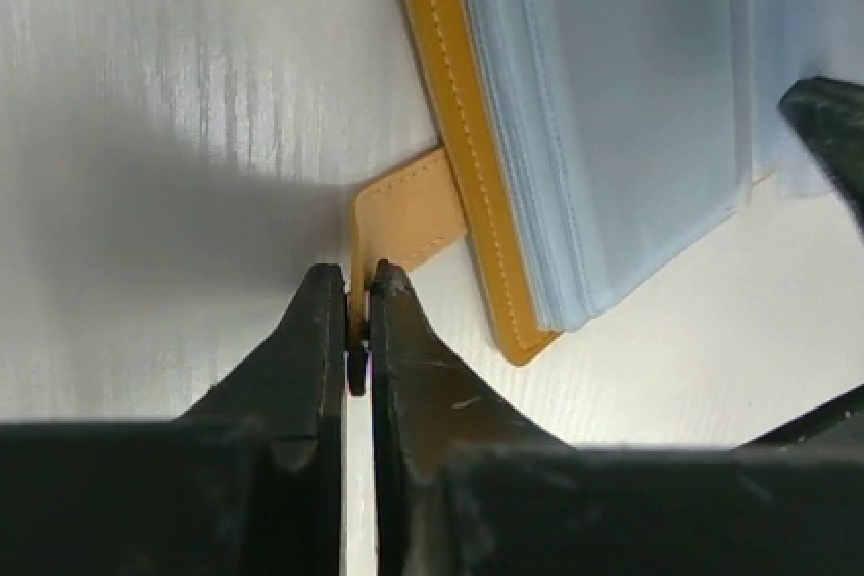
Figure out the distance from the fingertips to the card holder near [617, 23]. About 0.070 meters
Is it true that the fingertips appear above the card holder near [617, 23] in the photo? No
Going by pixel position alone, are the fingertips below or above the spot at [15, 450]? Above
